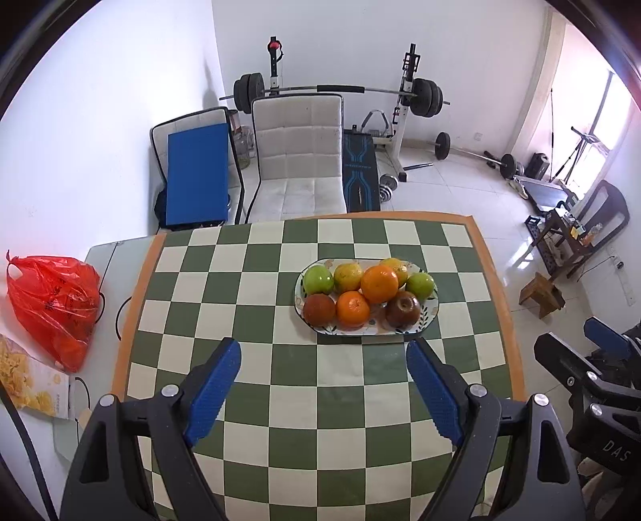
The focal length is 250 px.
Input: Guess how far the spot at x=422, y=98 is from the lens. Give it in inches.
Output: about 52.9 in
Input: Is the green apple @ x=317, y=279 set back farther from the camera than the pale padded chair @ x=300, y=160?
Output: no
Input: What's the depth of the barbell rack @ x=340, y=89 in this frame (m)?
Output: about 1.413 m
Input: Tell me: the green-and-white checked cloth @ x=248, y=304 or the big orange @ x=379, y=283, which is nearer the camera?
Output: the big orange
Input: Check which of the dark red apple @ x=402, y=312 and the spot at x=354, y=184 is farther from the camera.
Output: the spot at x=354, y=184
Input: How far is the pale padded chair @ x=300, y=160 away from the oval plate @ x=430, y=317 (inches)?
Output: about 36.3 in
